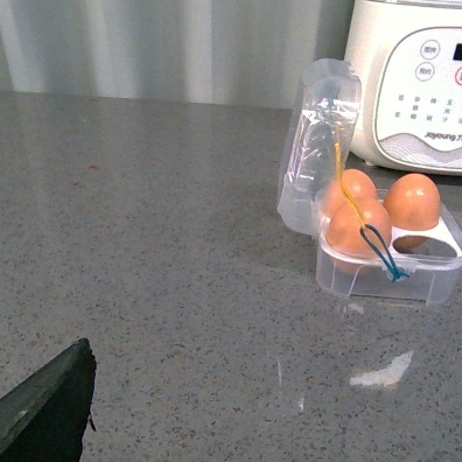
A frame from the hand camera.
**how far is the white kitchen appliance away from the gripper tips
(in cm)**
43.9

